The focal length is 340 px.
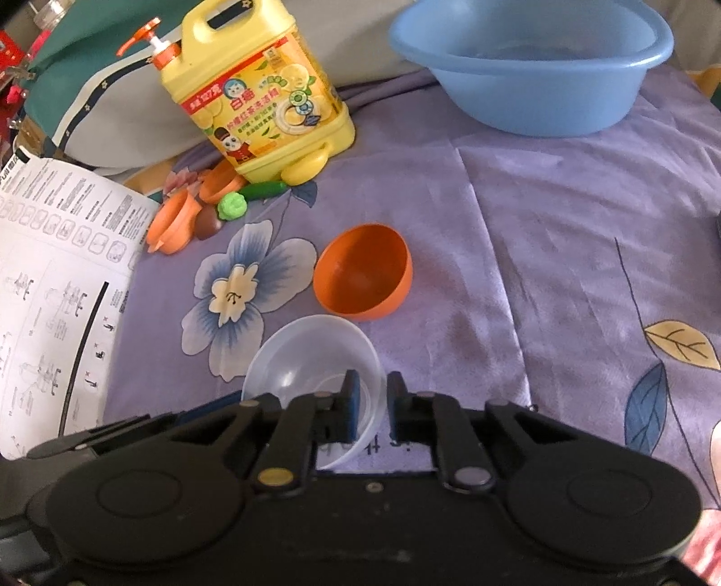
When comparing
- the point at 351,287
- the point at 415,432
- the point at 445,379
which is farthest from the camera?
the point at 351,287

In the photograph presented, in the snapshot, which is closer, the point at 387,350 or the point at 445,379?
the point at 445,379

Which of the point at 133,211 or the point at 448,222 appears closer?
the point at 448,222

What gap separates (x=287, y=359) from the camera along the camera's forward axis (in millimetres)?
184

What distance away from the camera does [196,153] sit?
0.442 m

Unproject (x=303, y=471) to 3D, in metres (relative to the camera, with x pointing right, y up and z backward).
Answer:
(-0.013, -0.033, -0.057)

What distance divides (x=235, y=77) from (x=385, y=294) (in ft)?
0.828

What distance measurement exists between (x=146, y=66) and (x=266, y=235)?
0.385 meters

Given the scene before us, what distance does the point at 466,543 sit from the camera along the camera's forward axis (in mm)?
39

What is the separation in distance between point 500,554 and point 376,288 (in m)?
0.200

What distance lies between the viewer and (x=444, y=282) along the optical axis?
0.220 metres

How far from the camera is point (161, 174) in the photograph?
506 mm

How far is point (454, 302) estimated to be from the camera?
21.0cm

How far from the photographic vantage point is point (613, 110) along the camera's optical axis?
0.191m

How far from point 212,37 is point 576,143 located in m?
0.346

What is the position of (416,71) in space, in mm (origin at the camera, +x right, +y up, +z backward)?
(54, 280, -345)

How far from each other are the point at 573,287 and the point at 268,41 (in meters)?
0.316

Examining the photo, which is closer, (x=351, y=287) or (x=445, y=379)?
(x=445, y=379)

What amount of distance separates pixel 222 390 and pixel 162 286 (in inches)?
8.52

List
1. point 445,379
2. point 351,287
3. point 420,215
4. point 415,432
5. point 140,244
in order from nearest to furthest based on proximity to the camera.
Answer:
point 415,432 → point 445,379 → point 351,287 → point 420,215 → point 140,244

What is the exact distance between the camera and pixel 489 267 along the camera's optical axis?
210mm

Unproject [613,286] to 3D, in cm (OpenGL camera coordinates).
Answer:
(14.7, 0.7, -16.7)

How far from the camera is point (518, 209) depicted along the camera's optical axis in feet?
0.723
